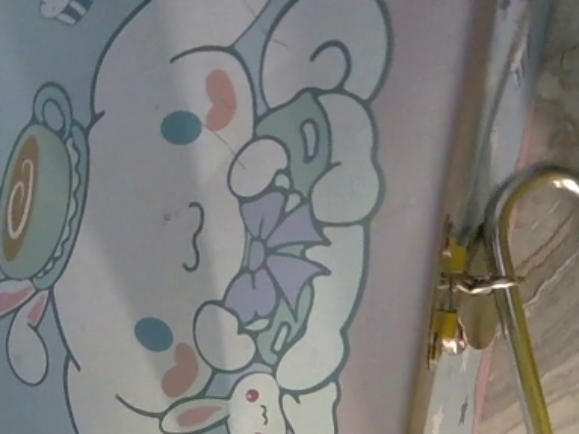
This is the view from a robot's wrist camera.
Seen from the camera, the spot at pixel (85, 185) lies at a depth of 10.3 centimetres.
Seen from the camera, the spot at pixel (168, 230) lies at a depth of 9.4 centimetres.
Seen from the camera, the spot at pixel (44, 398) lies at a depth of 10.7 centimetres.
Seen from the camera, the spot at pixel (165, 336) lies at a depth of 9.4 centimetres.
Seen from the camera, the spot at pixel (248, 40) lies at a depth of 8.9 centimetres.
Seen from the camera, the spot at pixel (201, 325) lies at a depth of 9.1 centimetres.
